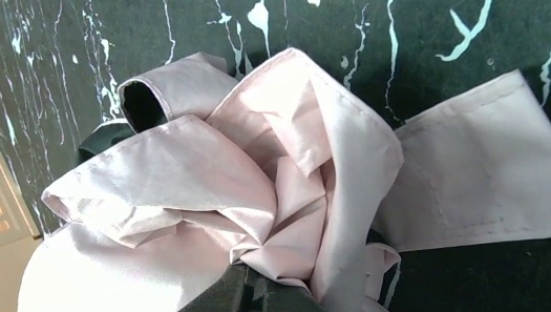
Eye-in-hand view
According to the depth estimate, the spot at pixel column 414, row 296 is 115 mm from the camera.
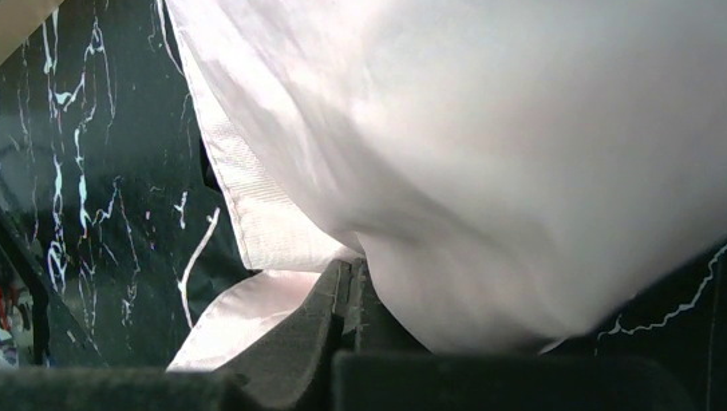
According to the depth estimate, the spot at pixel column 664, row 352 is 104 mm from the camera.
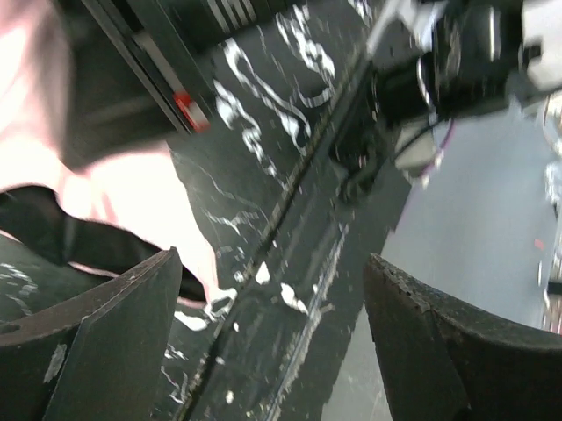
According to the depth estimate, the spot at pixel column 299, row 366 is 313 mm from the camera.
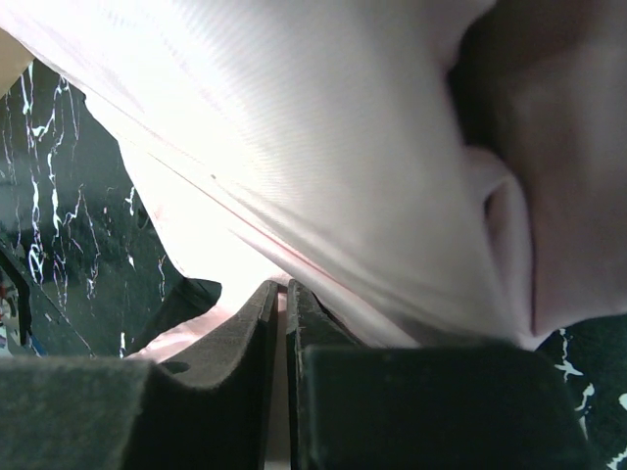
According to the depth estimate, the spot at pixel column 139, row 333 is 237 mm from the camera.
